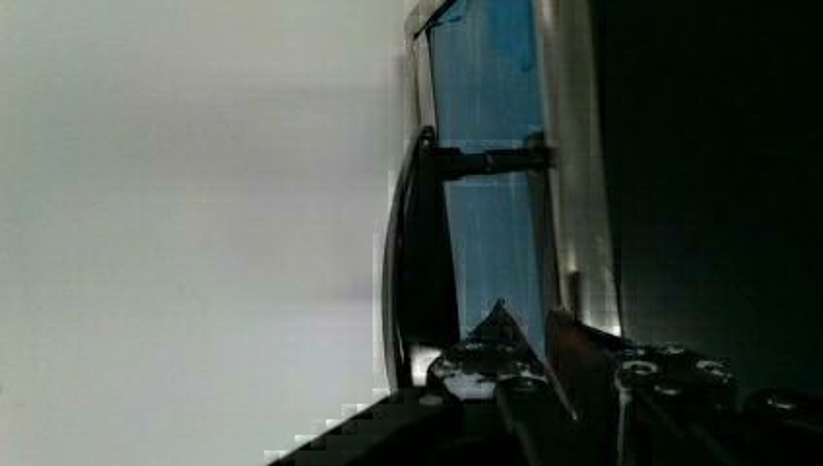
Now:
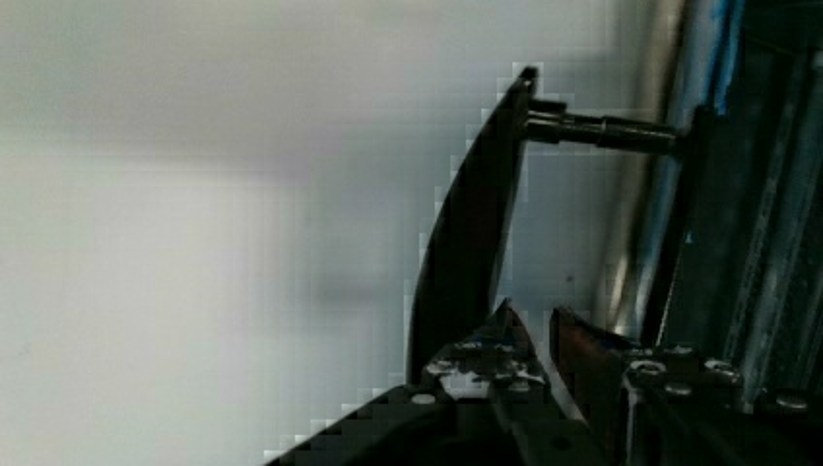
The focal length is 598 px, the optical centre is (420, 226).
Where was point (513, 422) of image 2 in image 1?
on the gripper
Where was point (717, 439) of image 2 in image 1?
on the gripper
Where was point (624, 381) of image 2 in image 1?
on the gripper
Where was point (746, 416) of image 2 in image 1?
on the gripper
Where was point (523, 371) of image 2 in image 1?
on the gripper
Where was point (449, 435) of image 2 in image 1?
on the gripper
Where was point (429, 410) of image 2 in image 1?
on the gripper
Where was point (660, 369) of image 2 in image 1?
on the gripper
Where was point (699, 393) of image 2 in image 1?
on the gripper
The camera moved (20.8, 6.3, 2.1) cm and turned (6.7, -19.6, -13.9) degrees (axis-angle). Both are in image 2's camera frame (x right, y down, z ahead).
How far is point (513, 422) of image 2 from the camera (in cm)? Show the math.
In image 1: it moves with the camera, so can't triangulate
Depth by eye ≈ 9.1 cm
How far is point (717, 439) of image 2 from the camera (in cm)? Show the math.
In image 1: it moves with the camera, so can't triangulate
Depth by eye ≈ 9.7 cm
